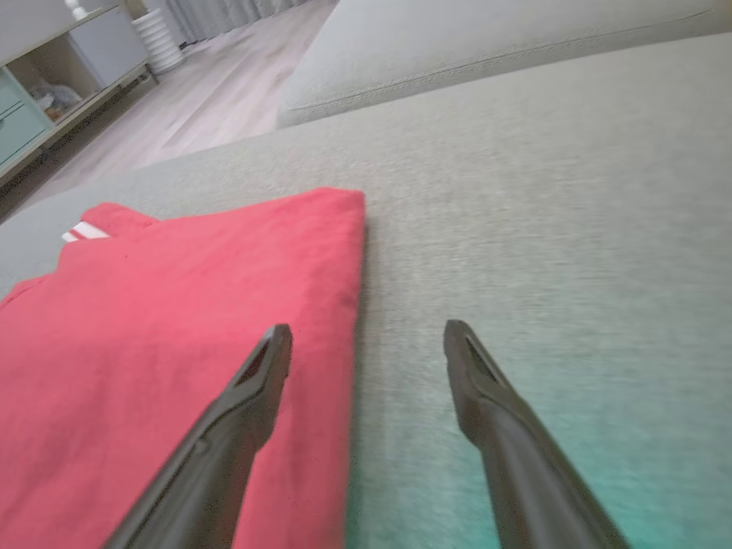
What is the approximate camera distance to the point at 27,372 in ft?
0.445

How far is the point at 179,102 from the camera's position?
2113 millimetres

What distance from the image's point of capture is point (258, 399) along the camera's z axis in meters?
0.078

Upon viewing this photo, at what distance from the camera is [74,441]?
118mm

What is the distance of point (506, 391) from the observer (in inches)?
3.13

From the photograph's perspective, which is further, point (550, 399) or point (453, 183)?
point (453, 183)

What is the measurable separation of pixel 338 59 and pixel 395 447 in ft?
1.699

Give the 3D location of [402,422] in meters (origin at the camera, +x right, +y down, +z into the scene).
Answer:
(0.012, 0.047, 0.116)

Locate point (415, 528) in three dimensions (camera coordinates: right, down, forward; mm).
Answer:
(14, 69, 96)

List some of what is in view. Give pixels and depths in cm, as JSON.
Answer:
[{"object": "red cloth", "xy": [161, 327], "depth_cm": 12.2}]

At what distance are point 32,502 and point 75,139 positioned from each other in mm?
2877

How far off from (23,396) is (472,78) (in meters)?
0.467

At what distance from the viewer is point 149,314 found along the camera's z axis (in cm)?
12.9

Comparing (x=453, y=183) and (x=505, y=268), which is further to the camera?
(x=453, y=183)

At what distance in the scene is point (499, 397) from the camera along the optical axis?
0.255 feet

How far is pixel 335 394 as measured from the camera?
0.356 ft

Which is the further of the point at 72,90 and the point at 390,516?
the point at 72,90

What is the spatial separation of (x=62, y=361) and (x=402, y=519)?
129 millimetres
